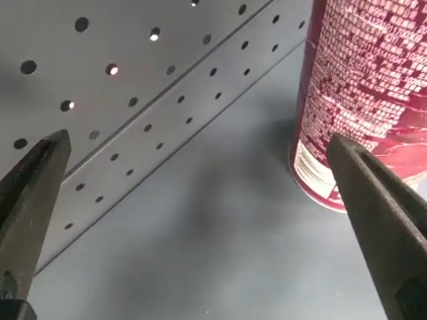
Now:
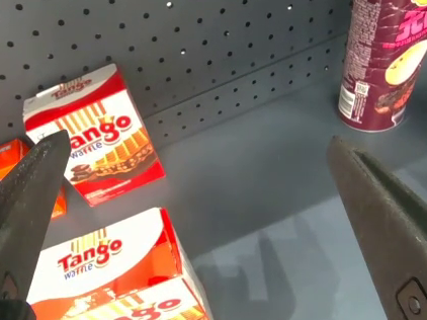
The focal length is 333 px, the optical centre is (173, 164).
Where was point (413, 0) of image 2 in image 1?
out of view
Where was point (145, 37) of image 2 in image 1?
out of view
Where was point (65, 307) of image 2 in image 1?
out of view
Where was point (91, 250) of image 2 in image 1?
out of view
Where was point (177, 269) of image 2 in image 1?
out of view
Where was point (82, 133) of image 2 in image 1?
out of view
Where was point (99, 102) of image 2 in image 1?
out of view
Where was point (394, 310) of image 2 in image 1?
on the gripper
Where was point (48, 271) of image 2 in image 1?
out of view
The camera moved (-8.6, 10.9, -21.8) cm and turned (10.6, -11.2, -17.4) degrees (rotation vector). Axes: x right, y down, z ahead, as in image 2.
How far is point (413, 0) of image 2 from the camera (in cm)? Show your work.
Match in image 1: out of view, so can't triangulate
Estimated depth ≈ 25.9 cm
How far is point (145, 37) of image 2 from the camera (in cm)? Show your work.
Match in image 1: out of view, so can't triangulate
Estimated depth ≈ 33.3 cm
